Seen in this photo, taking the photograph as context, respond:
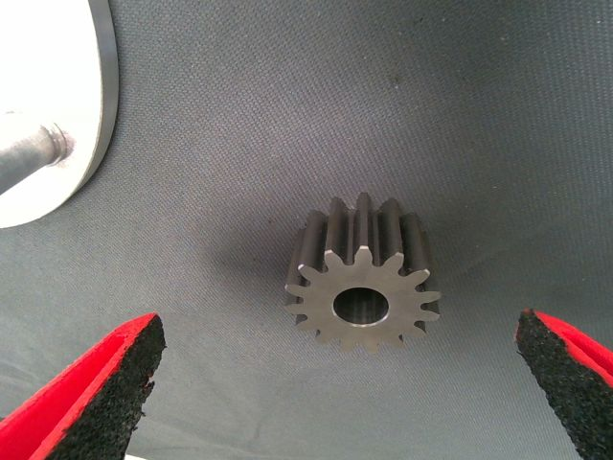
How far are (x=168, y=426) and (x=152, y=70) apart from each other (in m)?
0.196

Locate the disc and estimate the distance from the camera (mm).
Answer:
[56,87], 91 mm

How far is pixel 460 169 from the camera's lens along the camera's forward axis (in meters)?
0.098

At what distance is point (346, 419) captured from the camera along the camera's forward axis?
183mm

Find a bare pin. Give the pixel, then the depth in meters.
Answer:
[29,153], 0.093 meters

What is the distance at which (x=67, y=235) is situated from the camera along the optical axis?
0.423 ft

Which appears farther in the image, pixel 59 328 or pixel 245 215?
pixel 59 328

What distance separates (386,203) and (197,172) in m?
0.056

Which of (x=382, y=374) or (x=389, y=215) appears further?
(x=382, y=374)

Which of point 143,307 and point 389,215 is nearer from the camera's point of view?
point 389,215

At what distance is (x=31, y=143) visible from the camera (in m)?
0.094

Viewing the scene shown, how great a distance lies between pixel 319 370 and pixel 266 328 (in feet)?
0.109

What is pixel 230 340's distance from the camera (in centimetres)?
15.5

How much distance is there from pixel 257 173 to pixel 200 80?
1.11 inches

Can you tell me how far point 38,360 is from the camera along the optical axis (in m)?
0.182

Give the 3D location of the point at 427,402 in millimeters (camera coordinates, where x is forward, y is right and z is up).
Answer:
(167, 54, -75)

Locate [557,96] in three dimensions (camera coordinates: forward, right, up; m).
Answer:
(0.085, 0.058, 0.033)

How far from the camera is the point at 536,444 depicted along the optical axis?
0.582 feet

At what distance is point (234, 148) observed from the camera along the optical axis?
10.3cm
